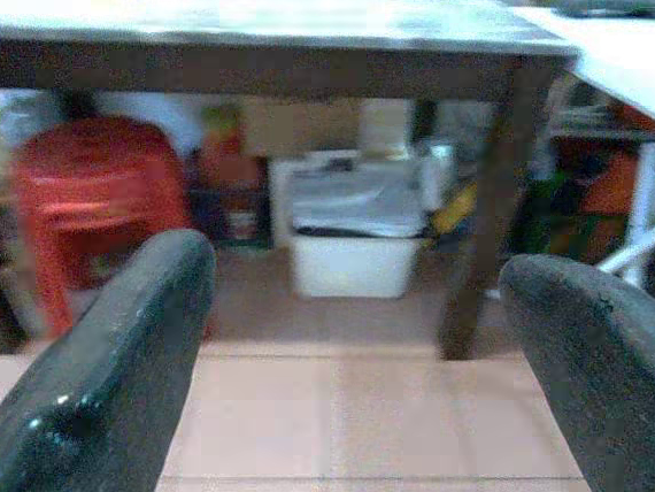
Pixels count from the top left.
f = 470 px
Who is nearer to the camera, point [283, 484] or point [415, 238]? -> Point [283, 484] is in front.
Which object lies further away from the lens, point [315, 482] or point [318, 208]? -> That's point [318, 208].
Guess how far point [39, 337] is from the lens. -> Estimated at 105.0 centimetres.
